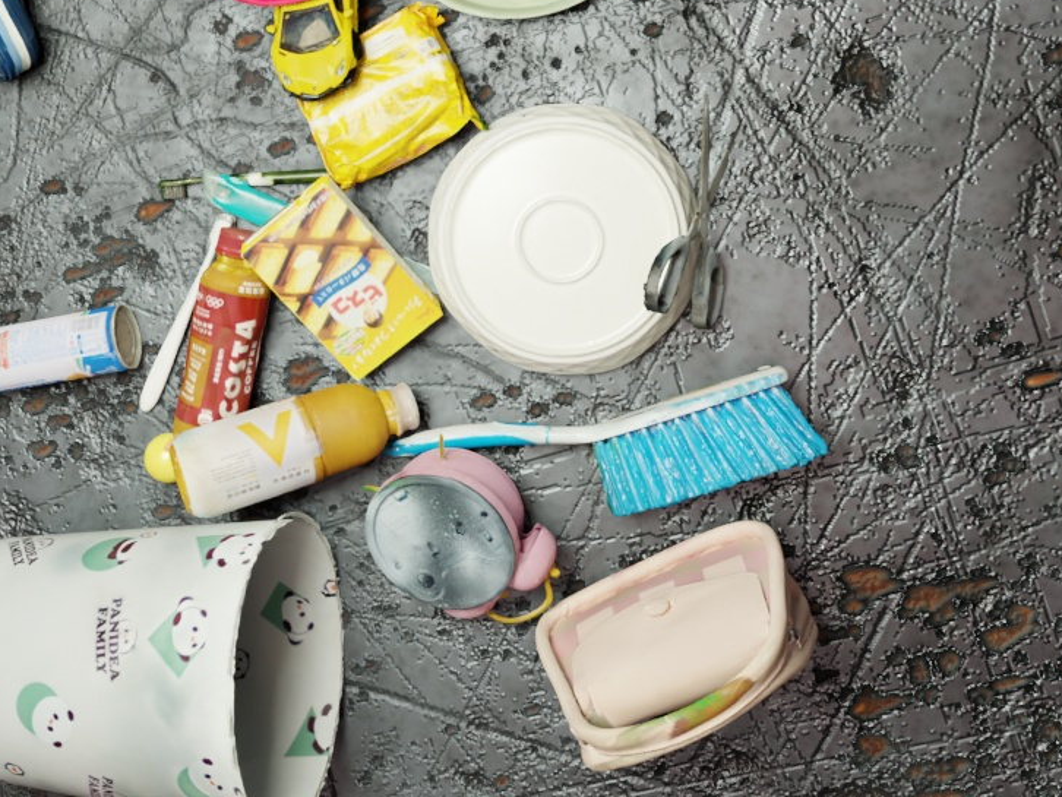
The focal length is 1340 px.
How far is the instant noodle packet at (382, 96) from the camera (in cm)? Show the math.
Edge pixels: (312, 136), (456, 65)
Real size across the line of sight ≈ 12.3 cm
Size in pixels = √((456 - 312)² + (136 - 65)²) = 161 px
Depth = focal length × real size / size in pixels = 1340 × 12.3 / 161 = 102.4 cm
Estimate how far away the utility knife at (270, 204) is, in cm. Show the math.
Edge pixels: (201, 181), (429, 274)
Real size across the line of sight ≈ 19.3 cm
Size in pixels = √((429 - 201)² + (274 - 181)²) = 246 px
Depth = focal length × real size / size in pixels = 1340 × 19.3 / 246 = 105.1 cm
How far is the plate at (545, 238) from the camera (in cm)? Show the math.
Edge pixels: (560, 103), (560, 374)
Real size across the line of sight ≈ 20.1 cm
Size in pixels = 374 - 103 = 271 px
Depth = focal length × real size / size in pixels = 1340 × 20.1 / 271 = 99.4 cm
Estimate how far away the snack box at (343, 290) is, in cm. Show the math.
Edge pixels: (279, 211), (404, 347)
Real size across the line of sight ≈ 14.1 cm
Size in pixels = √((404 - 279)² + (347 - 211)²) = 185 px
Depth = focal length × real size / size in pixels = 1340 × 14.1 / 185 = 102.1 cm
